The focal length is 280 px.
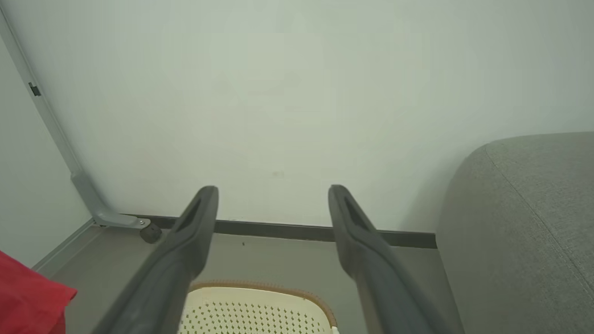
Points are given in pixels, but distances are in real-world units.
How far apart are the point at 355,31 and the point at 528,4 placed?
0.268 metres

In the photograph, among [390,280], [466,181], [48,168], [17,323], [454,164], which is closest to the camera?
[390,280]

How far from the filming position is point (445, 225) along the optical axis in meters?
0.537

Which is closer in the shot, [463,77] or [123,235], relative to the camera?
[463,77]

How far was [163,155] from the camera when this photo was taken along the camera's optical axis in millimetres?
762

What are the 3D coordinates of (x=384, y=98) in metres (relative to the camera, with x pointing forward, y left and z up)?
(0.570, -0.171, 0.136)

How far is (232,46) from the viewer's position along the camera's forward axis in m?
0.587

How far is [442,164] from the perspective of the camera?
60.6 centimetres

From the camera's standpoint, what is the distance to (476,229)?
1.341ft

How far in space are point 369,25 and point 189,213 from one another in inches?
20.73

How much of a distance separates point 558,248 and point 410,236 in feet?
1.432

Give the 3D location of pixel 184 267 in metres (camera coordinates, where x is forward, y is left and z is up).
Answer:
(0.078, 0.033, -0.029)

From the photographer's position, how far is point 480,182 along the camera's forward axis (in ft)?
1.427

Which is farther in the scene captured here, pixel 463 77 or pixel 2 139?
pixel 2 139

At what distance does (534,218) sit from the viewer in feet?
1.057

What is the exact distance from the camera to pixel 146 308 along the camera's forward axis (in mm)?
61

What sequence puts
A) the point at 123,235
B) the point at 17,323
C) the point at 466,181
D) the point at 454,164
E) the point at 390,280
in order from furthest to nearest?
the point at 123,235 → the point at 454,164 → the point at 466,181 → the point at 17,323 → the point at 390,280

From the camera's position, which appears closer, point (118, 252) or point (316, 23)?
point (316, 23)

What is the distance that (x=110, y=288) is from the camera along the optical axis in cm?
70.2

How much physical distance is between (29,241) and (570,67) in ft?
4.141

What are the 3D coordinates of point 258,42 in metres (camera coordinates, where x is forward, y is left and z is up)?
(0.572, 0.078, 0.249)

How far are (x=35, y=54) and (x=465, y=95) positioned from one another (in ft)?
3.349

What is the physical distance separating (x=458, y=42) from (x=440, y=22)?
0.047 m
